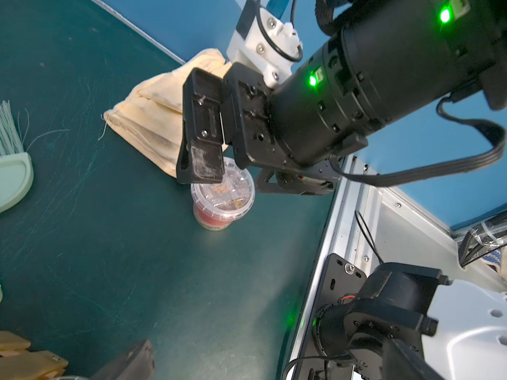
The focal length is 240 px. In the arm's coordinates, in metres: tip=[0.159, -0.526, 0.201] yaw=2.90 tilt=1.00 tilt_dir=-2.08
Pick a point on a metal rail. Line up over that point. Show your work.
Metal rail: at (348, 235)
Where the gripper would land: (195, 344)
Error right in the image ≈ 0.215 m
Error up in the image ≈ 0.140 m
Image right, in the arm's axes = (cos(yaw), sin(yaw)) = (cos(2.90), sin(2.90)) = (-0.971, 0.239)
Image up, in the arm's axes = (-sin(yaw), cos(yaw)) = (-0.239, -0.971)
Move = error right · image right + error up · image up = 0.215 · (-0.971, 0.239) + 0.140 · (-0.239, -0.971) = (-0.242, -0.085) m
Goal = tip + move = (0.159, -0.526) + (-0.242, -0.085) = (-0.083, -0.611) m
Distance to move = √((-0.242)² + (-0.085)²) = 0.256 m
Lined up before the move (within 0.02 m)? 0.256 ≥ 0.02, so no
